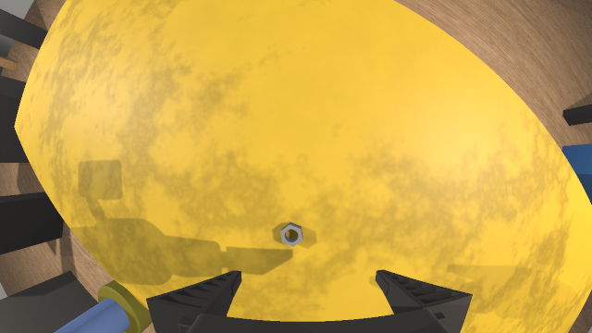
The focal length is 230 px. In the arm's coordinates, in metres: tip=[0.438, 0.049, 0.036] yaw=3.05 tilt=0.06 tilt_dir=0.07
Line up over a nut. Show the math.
Nut: at (289, 240)
Where the gripper would land: (310, 241)
Gap right in the image: about -0.020 m
Gap up in the image: about 0.003 m
Image right, in the arm's axes = (cos(yaw), sin(yaw)) = (cos(3.05), sin(3.05)) = (-0.996, 0.091)
Image up, in the arm's axes = (-sin(yaw), cos(yaw)) = (-0.091, -0.996)
Move = gap right * image right + gap up * image up = -0.020 * (-0.996, 0.091) + 0.003 * (-0.091, -0.996) = (0.020, -0.005) m
New position = tip + move = (0.438, 0.049) + (0.020, -0.005) = (0.458, 0.044) m
Distance to move = sqrt(0.020^2 + (-0.005)^2) = 0.021 m
Lined up before the move (within 0.02 m)? 0.021 >= 0.02, so no
